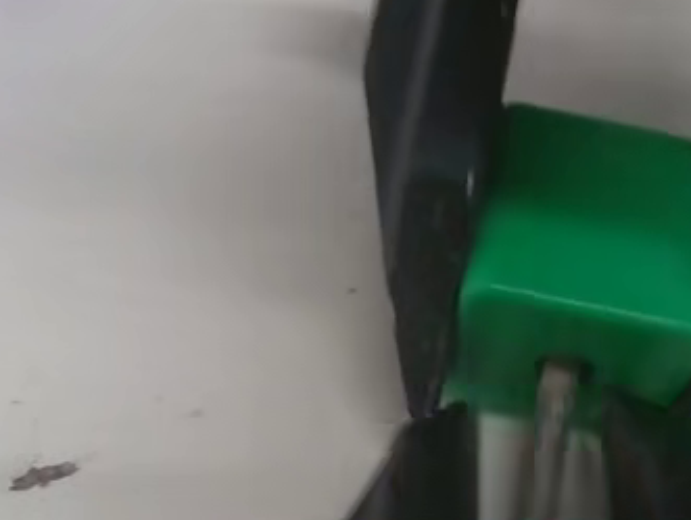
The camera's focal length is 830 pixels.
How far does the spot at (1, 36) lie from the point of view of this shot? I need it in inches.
6.5
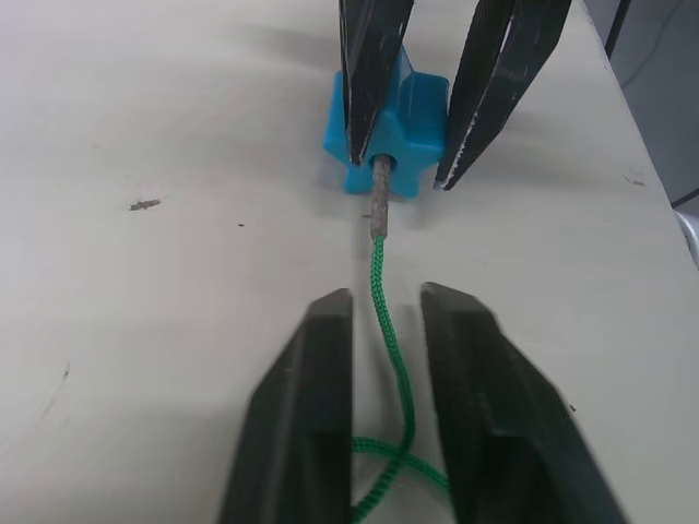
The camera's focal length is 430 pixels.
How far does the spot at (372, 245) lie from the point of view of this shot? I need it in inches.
4.6
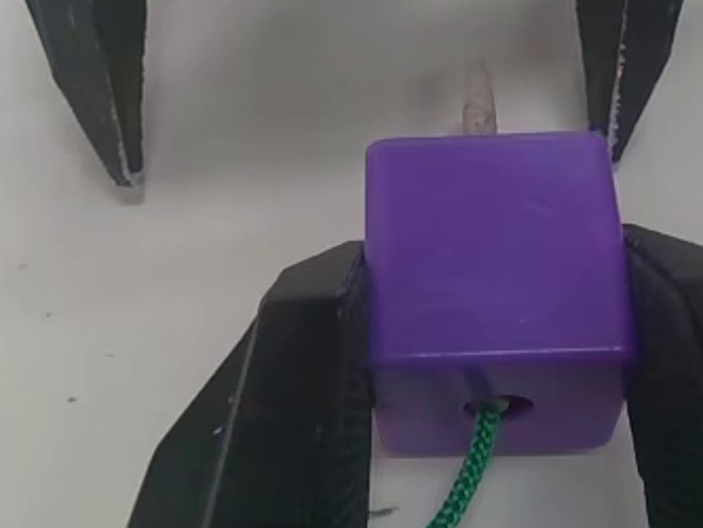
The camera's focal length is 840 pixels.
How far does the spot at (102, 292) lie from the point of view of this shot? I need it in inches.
4.8
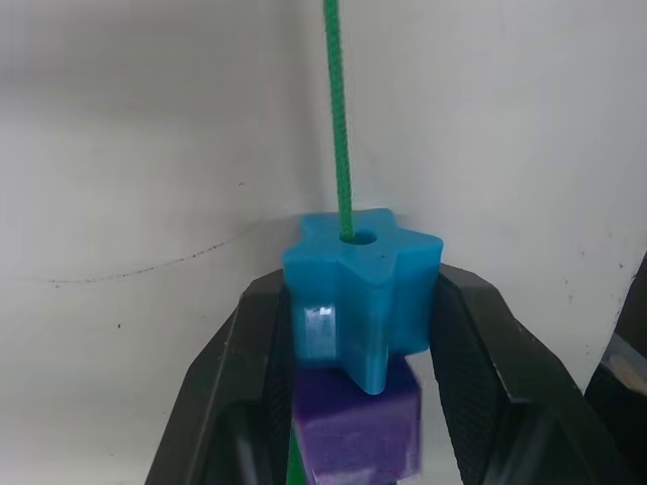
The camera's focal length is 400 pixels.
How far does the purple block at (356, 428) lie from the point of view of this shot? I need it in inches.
3.5
